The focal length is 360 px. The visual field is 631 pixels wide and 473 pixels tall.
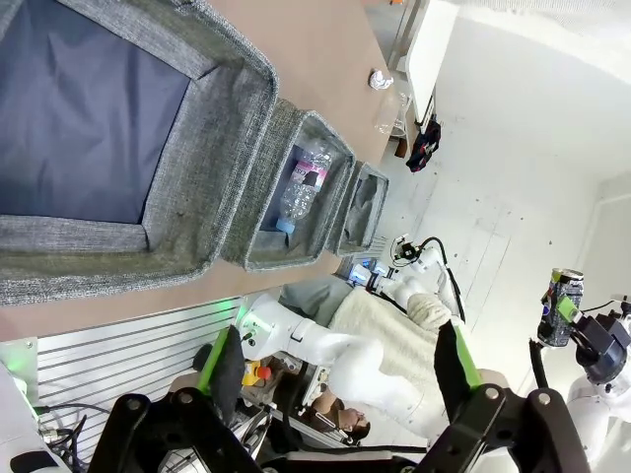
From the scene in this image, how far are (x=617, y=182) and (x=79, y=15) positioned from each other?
383.0 centimetres

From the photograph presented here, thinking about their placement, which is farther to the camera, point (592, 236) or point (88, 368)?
point (592, 236)

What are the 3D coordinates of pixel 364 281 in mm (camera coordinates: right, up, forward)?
(262, -228, 2061)

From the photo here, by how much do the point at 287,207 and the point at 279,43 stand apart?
0.271 metres

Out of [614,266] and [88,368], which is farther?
[614,266]

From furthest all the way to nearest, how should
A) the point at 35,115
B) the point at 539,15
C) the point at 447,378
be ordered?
the point at 539,15
the point at 35,115
the point at 447,378

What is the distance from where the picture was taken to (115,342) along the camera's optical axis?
554 mm

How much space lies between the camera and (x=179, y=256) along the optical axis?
35.5 cm

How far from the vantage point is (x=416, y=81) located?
4.026ft

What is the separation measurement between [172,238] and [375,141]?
0.754m

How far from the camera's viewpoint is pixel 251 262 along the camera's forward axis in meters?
0.472

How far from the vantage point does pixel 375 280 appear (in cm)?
215.0

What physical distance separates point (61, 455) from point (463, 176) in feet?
12.415

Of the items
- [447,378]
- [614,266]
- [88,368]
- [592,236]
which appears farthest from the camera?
[592,236]

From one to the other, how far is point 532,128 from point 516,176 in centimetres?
63.8

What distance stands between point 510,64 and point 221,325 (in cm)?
236.5

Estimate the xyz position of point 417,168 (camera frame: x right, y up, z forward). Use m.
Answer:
(0.790, 0.589, 2.765)

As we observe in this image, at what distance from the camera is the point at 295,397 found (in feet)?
6.779

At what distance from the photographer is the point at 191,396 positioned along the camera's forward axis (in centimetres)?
10.1

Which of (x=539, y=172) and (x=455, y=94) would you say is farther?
(x=539, y=172)

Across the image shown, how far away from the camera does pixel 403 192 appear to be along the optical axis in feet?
12.105

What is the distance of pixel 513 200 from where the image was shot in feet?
10.811

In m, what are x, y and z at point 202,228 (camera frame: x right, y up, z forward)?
(-0.121, 0.015, 0.358)
